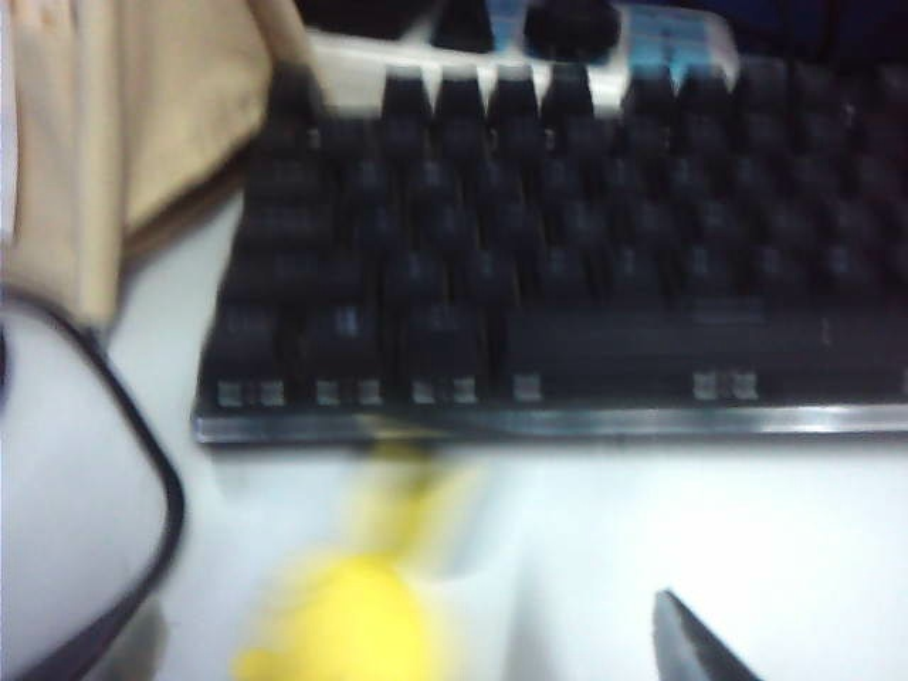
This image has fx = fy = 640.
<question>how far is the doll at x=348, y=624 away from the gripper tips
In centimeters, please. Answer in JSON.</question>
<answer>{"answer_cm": 5.3}</answer>
